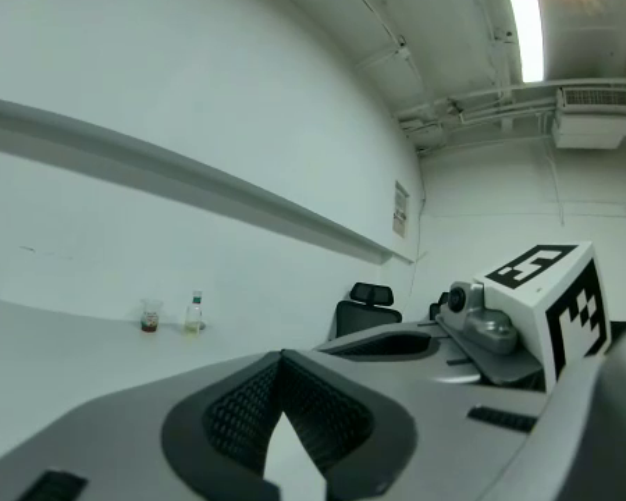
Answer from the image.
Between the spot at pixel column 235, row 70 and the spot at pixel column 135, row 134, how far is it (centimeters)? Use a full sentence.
The distance from the spot at pixel column 135, row 134 to the spot at pixel column 235, row 70 is 61.0 cm.

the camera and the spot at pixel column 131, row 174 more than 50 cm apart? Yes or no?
Yes.

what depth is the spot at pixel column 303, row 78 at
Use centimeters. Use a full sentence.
Measured from the camera, the spot at pixel column 303, row 78 is 114.6 cm away.

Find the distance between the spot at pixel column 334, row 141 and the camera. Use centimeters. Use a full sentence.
The camera sees the spot at pixel column 334, row 141 at a depth of 136.7 cm.

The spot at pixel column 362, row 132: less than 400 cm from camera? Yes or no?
Yes.

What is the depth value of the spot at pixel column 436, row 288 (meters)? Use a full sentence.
From where the picture was taken, the spot at pixel column 436, row 288 is about 2.440 m away.

